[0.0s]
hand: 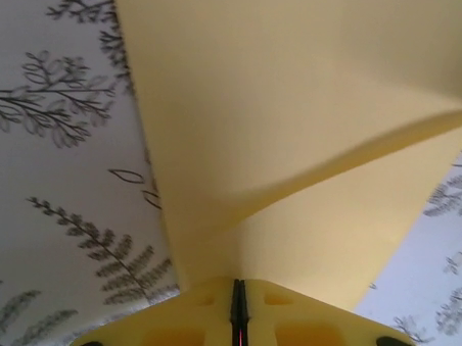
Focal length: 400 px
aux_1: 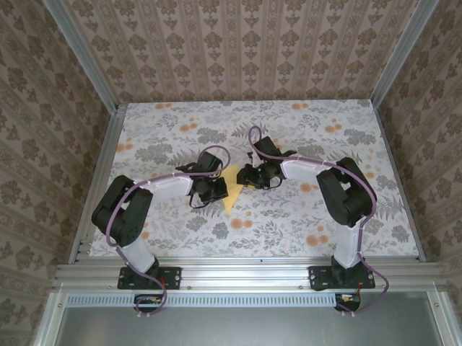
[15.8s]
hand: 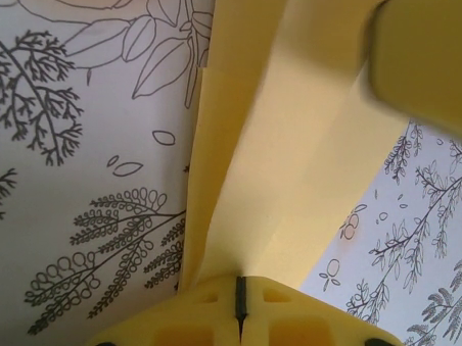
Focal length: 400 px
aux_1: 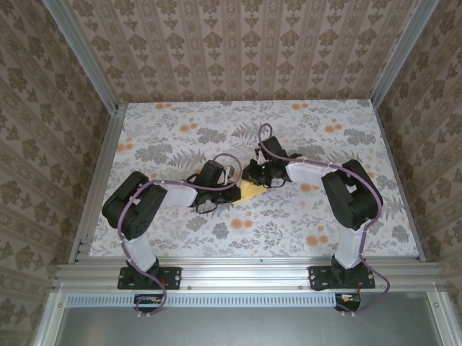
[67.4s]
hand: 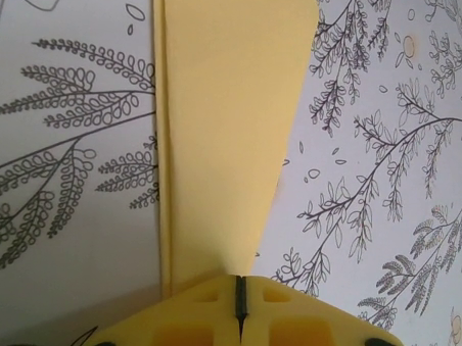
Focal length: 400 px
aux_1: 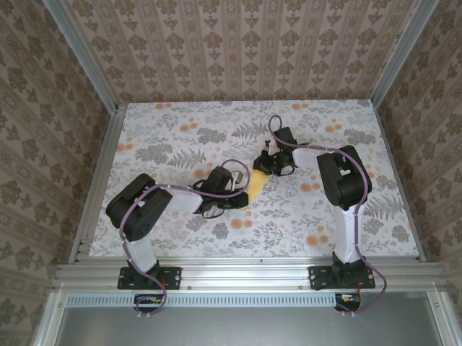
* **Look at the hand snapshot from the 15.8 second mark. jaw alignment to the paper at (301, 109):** right 0.014 meters; up 0.040 meters
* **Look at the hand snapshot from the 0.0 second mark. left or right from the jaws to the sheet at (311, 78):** right
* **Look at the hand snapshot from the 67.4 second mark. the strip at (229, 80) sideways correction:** left 0.003 meters
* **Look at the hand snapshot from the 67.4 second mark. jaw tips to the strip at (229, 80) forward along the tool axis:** 0.025 meters
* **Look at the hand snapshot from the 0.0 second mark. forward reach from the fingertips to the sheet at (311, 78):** 0.026 meters
